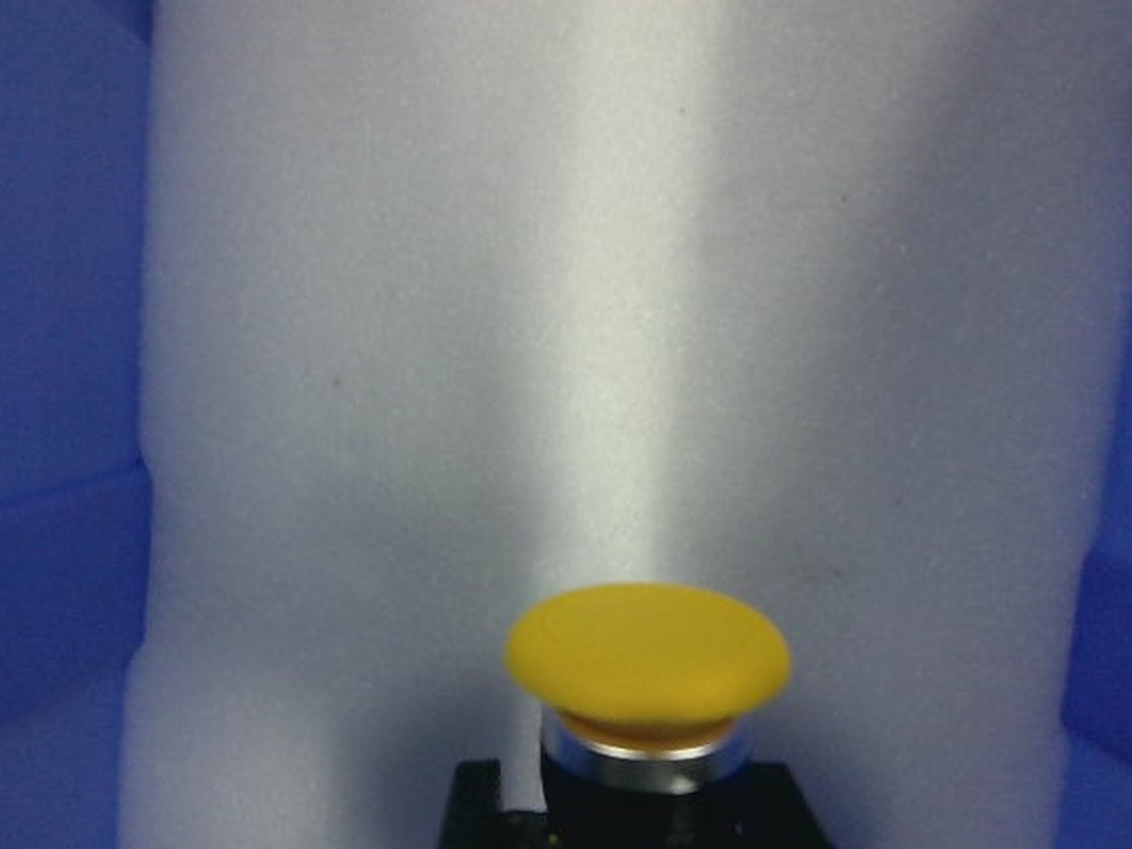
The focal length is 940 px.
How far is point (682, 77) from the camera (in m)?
0.162
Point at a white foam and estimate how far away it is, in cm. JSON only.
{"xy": [541, 300], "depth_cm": 16.5}
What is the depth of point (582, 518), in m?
0.170
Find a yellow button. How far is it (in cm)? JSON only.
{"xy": [650, 664], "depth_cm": 14.0}
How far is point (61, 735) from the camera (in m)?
0.149
